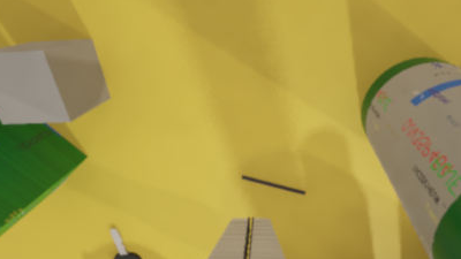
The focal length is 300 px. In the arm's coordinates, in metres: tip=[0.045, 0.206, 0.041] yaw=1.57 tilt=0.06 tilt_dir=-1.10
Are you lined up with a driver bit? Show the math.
Driver bit: at (273, 184)
Where the gripper would land: (261, 162)
Offset right in the image ≈ 0.009 m
Offset up in the image ≈ -0.017 m
Image right, in the arm's axes = (cos(yaw), sin(yaw)) = (cos(1.57), sin(1.57)) = (0.001, 1.000)
Image up, in the arm's axes = (-sin(yaw), cos(yaw)) = (-1.000, 0.001)
Move = offset right · image right + offset up · image up = 0.009 · (0.001, 1.000) + (-0.017) · (-1.000, 0.001) = (0.017, 0.009) m
New position = tip + move = (0.045, 0.206) + (0.017, 0.009) = (0.062, 0.215) m
Length of the move = √(0.017² + 0.009²) = 0.019 m
Lined up (within 0.02 m)? 0.019 < 0.02, so yes
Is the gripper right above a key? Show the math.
Key: at (125, 257)
Where the gripper would land: (261, 162)
Offset right in the image ≈ -0.118 m
Offset up in the image ≈ -0.097 m
Image right, in the arm's axes = (cos(yaw), sin(yaw)) = (cos(1.57), sin(1.57)) = (0.001, 1.000)
Image up, in the arm's axes = (-sin(yaw), cos(yaw)) = (-1.000, 0.001)
Move = offset right · image right + offset up · image up = -0.118 · (0.001, 1.000) + (-0.097) · (-1.000, 0.001) = (0.097, -0.118) m
New position = tip + move = (0.045, 0.206) + (0.097, -0.118) = (0.142, 0.088) m
Length of the move = √(0.097² + (-0.118)²) = 0.153 m
Lined up (within 0.02 m)? 0.153 ≥ 0.02, so no
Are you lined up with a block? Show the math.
Block: at (42, 81)
Where the gripper would land: (261, 162)
Offset right in the image ≈ -0.105 m
Offset up in the image ≈ 0.066 m
Image right, in the arm's axes = (cos(yaw), sin(yaw)) = (cos(1.57), sin(1.57)) = (0.001, 1.000)
Image up, in the arm's axes = (-sin(yaw), cos(yaw)) = (-1.000, 0.001)
Move = offset right · image right + offset up · image up = -0.105 · (0.001, 1.000) + 0.066 · (-1.000, 0.001) = (-0.066, -0.105) m
New position = tip + move = (0.045, 0.206) + (-0.066, -0.105) = (-0.021, 0.101) m
Length of the move = √((-0.066)² + (-0.105)²) = 0.124 m
Lined up (within 0.02 m)? 0.124 ≥ 0.02, so no
